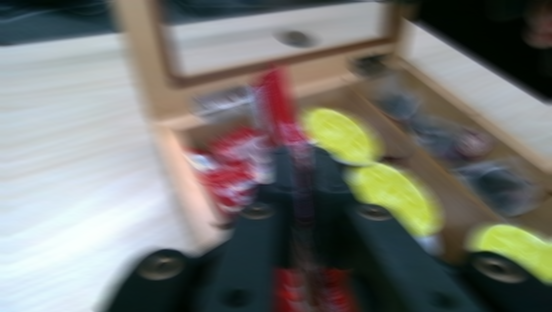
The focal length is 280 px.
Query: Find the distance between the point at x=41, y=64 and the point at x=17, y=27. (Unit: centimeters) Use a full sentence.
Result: The direct distance between the point at x=41, y=64 and the point at x=17, y=27 works out to 158.4cm.
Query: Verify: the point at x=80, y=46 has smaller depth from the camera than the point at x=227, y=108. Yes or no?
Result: No
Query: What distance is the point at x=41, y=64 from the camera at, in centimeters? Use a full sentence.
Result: Looking through the camera, the point at x=41, y=64 is about 30.0cm away.
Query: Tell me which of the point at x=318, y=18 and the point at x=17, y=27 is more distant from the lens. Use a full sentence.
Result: Checking the point at x=318, y=18 against the point at x=17, y=27, the farther from the camera turns out to be the point at x=17, y=27.
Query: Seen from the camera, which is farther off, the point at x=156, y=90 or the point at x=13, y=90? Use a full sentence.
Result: Between the point at x=156, y=90 and the point at x=13, y=90, the one lying at greater depth is the point at x=13, y=90.
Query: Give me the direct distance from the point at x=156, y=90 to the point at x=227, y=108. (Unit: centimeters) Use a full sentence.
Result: Between the point at x=156, y=90 and the point at x=227, y=108, the distance is 4.4cm.
